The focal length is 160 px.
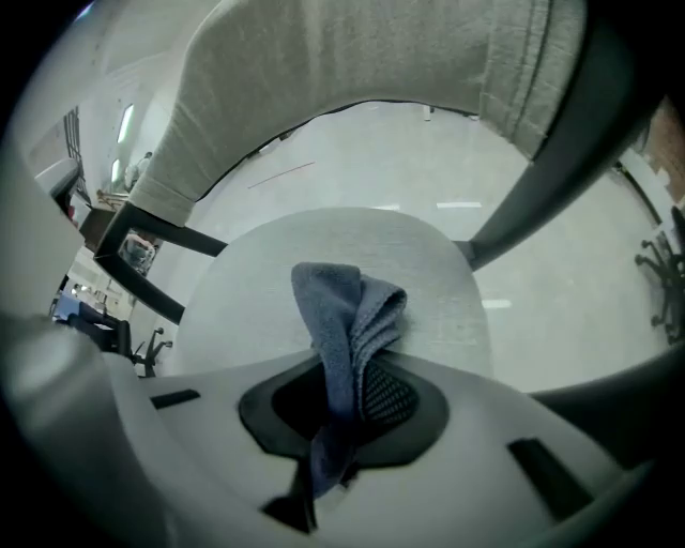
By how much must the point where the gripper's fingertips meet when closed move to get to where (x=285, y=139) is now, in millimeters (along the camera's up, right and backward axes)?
(2169, -1032, -2027)

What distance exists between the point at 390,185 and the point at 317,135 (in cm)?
163.7

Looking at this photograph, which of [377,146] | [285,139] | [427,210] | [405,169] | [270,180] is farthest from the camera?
[285,139]

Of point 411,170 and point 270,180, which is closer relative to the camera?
point 411,170

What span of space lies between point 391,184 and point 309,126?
2.345 metres

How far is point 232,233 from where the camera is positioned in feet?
3.925

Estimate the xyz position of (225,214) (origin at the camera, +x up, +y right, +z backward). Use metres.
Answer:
(0.595, -1.365, -1.483)

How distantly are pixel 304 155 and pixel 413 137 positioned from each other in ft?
3.581

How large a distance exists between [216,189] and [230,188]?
0.490 metres

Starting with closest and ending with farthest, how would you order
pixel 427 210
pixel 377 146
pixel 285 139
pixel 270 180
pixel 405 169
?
pixel 427 210, pixel 405 169, pixel 377 146, pixel 270 180, pixel 285 139

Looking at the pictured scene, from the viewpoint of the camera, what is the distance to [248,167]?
2.052m

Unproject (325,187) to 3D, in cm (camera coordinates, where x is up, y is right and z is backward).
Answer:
(55.8, -15.6, -104.3)

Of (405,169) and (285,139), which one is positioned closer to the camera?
(405,169)

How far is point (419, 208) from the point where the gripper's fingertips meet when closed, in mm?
785

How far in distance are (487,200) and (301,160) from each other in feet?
5.348

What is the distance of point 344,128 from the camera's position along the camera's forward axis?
5.102 ft

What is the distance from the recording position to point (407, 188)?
80.3 centimetres

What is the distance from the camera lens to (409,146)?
3.319 ft

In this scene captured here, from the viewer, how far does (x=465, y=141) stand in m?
0.882

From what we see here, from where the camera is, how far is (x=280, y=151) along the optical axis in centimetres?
184.1

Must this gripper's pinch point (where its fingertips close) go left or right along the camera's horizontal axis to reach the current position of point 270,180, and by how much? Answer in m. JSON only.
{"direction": "left", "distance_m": 0.799}

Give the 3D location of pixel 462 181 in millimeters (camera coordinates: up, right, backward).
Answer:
(478, 630, -712)

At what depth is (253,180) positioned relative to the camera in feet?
5.425

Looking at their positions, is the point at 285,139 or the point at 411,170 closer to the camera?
the point at 411,170

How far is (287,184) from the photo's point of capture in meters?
1.261

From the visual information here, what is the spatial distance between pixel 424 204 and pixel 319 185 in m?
0.744
